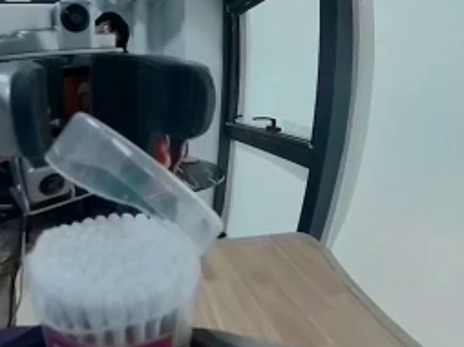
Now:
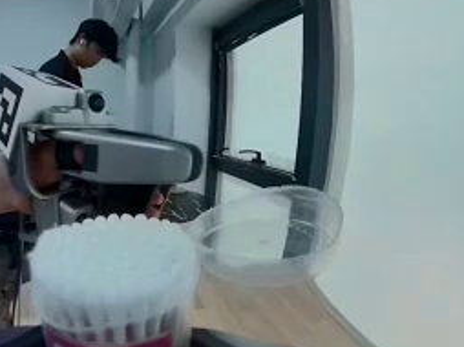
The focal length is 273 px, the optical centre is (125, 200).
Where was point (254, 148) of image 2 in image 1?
[269, 115]
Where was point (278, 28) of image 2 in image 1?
out of view
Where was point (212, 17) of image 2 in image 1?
out of view
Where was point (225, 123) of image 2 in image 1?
[238, 89]
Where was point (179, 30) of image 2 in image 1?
out of view
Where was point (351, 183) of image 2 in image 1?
[369, 159]
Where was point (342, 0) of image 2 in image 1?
out of view
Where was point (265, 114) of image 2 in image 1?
[280, 80]
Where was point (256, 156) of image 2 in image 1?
[271, 123]
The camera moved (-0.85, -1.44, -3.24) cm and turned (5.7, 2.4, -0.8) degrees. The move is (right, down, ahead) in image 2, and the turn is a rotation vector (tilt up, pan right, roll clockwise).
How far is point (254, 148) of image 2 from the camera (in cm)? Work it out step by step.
In image 1: (269, 115)
Lens distortion: too large to triangulate
Depth ≈ 143.1 cm
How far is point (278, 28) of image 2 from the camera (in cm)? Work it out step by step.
In image 1: out of view, so can't triangulate
Depth ≈ 109.1 cm
